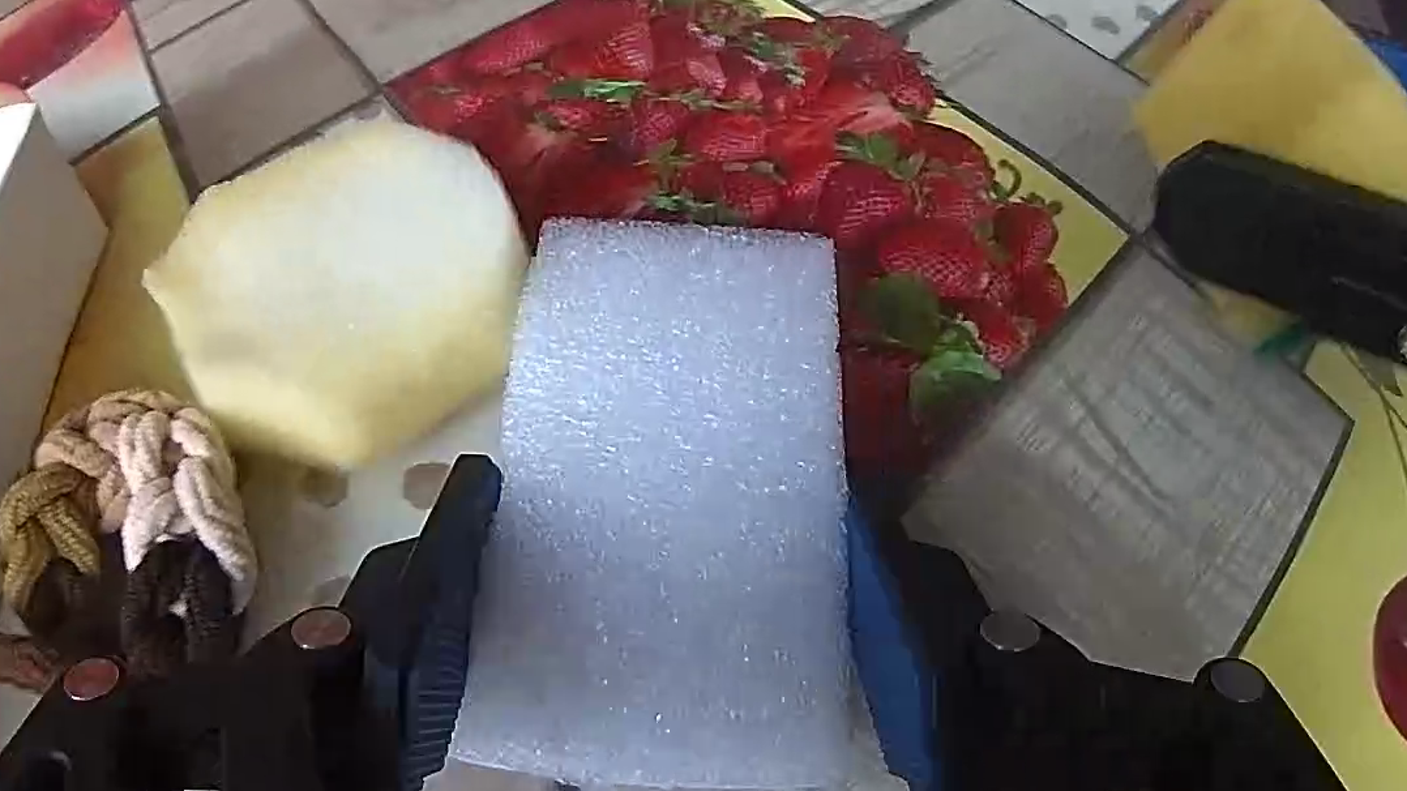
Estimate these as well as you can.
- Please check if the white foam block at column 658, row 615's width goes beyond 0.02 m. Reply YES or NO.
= YES
